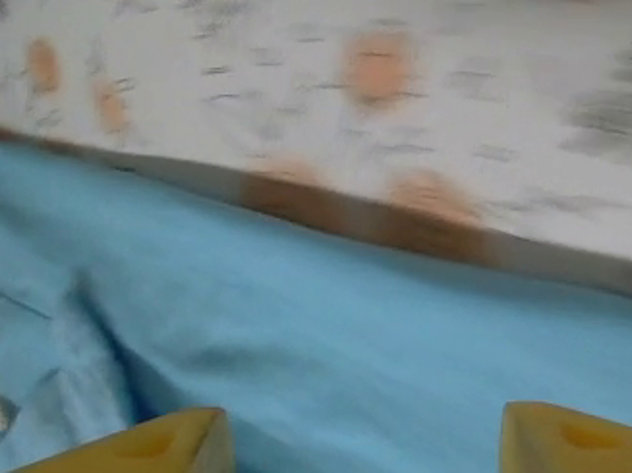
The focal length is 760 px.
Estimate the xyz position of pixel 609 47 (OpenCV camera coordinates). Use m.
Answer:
(0.051, -0.032, 0.125)

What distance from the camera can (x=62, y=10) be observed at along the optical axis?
0.23m

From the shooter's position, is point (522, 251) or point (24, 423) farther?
point (24, 423)

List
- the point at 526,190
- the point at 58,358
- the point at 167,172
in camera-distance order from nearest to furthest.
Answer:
1. the point at 526,190
2. the point at 167,172
3. the point at 58,358

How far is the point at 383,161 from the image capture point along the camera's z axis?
16.5cm

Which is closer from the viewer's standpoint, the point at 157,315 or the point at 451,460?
the point at 451,460

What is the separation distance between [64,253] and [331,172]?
11.2cm

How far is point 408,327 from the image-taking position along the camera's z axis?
16.3 cm

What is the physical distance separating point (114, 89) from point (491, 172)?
0.13 meters

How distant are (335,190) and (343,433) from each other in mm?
56

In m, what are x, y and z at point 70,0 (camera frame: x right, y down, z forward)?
(-0.075, -0.072, 0.228)

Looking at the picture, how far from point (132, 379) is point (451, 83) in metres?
0.14

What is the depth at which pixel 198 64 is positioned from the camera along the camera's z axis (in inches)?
7.77

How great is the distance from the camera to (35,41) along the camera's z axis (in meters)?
0.25

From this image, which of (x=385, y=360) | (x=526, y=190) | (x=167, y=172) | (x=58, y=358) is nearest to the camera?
(x=526, y=190)

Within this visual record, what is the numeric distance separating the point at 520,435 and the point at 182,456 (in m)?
0.04

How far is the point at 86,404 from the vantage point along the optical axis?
0.24 m

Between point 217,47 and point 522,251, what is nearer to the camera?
point 522,251

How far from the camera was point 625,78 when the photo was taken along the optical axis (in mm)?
124

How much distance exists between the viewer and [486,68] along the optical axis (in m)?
0.14

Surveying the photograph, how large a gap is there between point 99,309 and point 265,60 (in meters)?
0.10

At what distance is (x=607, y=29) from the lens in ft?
0.41

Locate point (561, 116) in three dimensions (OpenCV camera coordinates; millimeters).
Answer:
(45, -22, 134)
